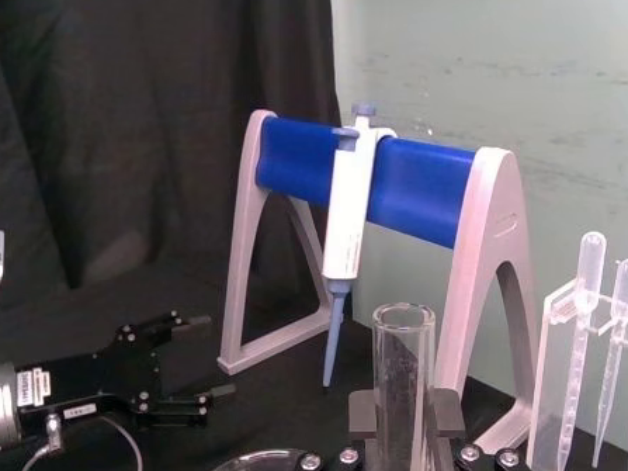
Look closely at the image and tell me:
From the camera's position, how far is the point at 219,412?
56.6 centimetres

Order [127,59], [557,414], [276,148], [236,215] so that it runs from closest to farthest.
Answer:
1. [557,414]
2. [276,148]
3. [236,215]
4. [127,59]

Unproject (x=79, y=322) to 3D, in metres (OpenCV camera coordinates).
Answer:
(-0.306, 0.114, 0.749)

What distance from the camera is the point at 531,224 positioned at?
79.6 centimetres

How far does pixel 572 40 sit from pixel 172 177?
606 millimetres

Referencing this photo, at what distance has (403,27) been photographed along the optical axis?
0.846 meters

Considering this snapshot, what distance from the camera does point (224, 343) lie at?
24.72 inches

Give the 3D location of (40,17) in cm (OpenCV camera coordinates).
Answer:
(-34.4, -27.4, 72.3)

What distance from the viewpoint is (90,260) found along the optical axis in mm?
851

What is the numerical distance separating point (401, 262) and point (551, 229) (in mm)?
315

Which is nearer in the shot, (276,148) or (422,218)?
(422,218)

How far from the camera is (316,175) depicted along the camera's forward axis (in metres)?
0.501

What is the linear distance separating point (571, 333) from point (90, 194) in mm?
687

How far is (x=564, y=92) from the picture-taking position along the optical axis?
0.696 metres

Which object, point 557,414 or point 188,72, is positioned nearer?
point 557,414

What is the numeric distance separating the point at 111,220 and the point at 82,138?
0.418ft

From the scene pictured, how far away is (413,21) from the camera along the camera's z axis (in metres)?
0.829

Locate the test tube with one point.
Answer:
(402,381)
